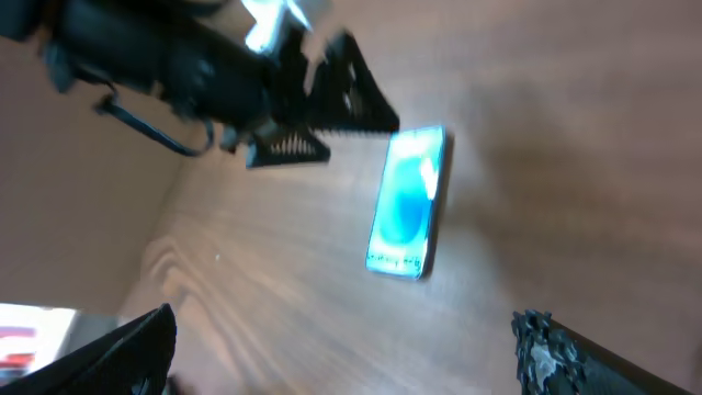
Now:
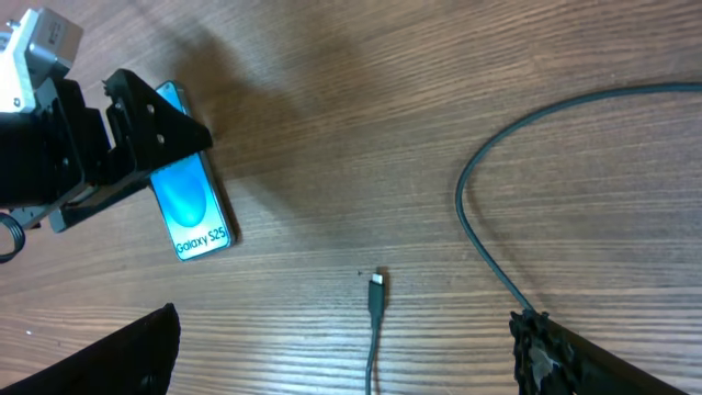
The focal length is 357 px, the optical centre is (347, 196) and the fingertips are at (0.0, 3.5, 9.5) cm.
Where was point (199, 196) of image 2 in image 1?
[414, 223]
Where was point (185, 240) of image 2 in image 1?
[379, 252]
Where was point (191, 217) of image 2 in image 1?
[396, 236]
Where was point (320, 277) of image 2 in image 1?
[487, 352]
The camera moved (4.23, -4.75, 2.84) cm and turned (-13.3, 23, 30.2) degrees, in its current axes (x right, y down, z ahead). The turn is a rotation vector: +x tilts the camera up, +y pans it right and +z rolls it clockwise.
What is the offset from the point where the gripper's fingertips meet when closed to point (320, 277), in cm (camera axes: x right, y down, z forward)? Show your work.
Match in image 1: (487, 352)
Lens distortion: small
With the camera's turn undone = (487, 352) rotated by (13.3, -23, -30.2) degrees = (370, 211)
Parallax in y = 211 - 277 = -66 px
Pixels from centre = 211 - 196 = 15 px
Depth = (focal length * move down - pixels from centre * move ahead) / parallax = (357 * (-4.75) - 15 * 2.84) / (-66) = (-1695.75 - 42.6) / (-66) = -1738.35 / (-66) = 26.3 cm
Right of the camera = (x - centre x) * depth / focal length = (320 - 347) * 26.3 / 357 = -2.0 cm
Down from the camera = (y - centre y) * depth / focal length = (277 - 196) * 26.3 / 357 = 6.0 cm
Offset = (right, down, depth) - fingertips = (-2.0, 6.0, 26.3) - (0.0, 3.5, 9.5) = (-2.0, 2.5, 16.8) cm
Would the fingertips close on that exact spot? no
